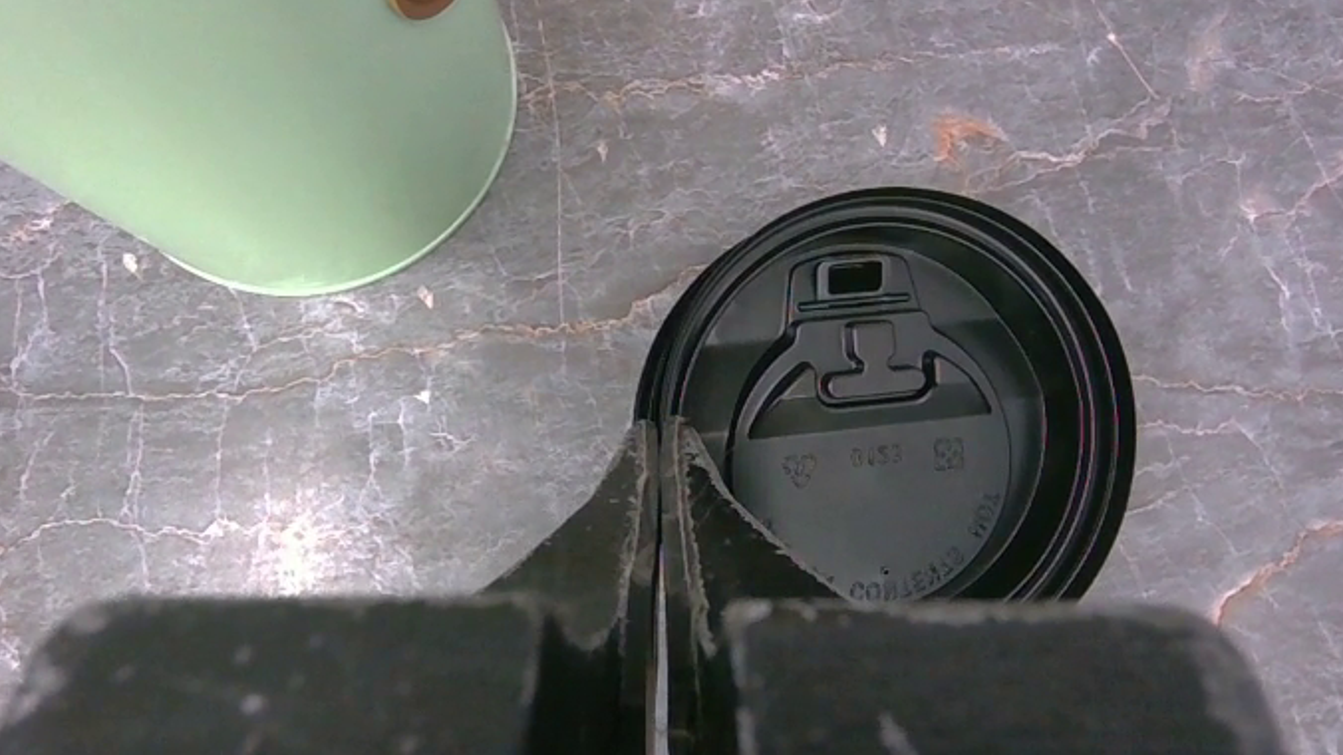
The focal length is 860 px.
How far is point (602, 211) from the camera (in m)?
0.22
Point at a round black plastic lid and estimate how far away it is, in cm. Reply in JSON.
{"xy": [889, 364], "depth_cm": 16.5}
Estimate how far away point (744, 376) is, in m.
0.17
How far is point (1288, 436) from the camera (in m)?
0.21
